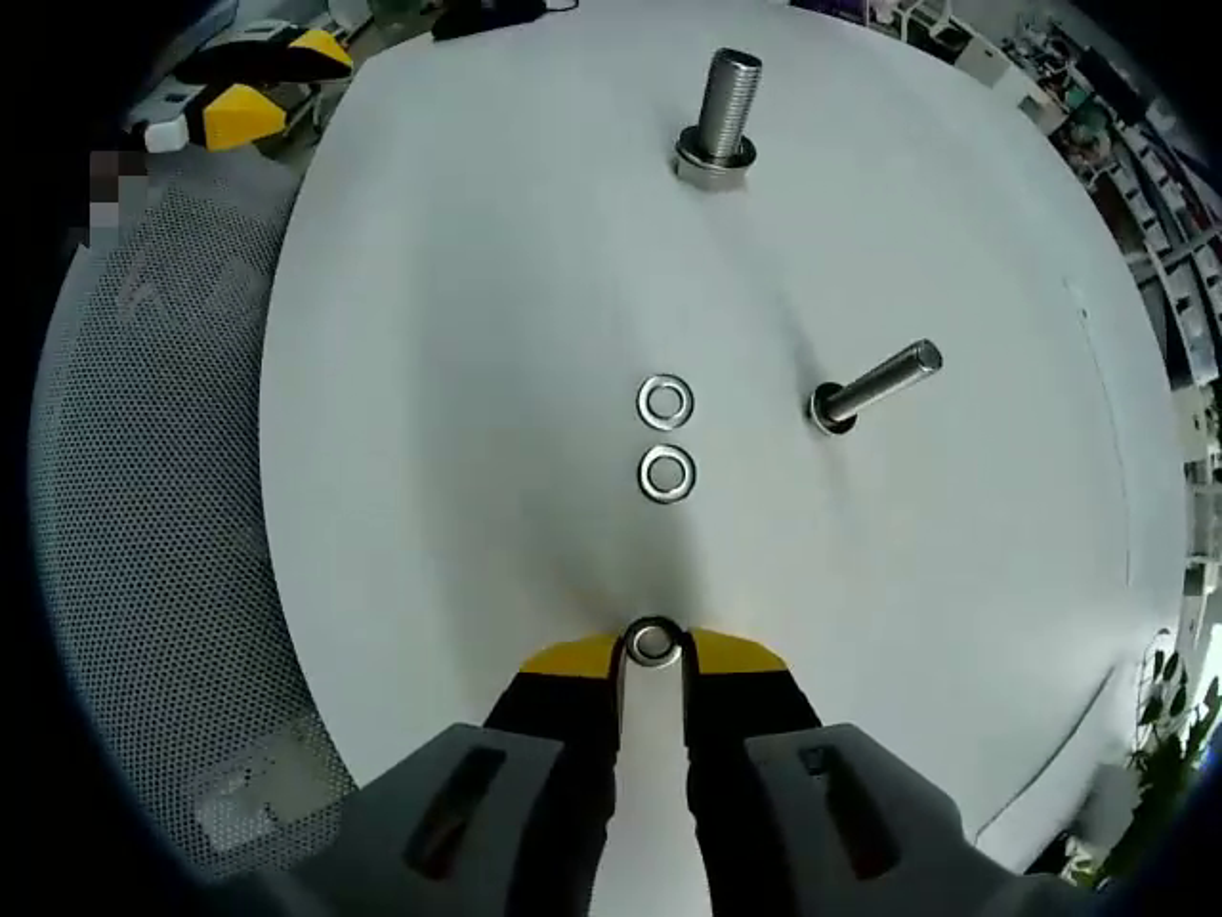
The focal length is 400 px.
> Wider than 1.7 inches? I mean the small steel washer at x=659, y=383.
no
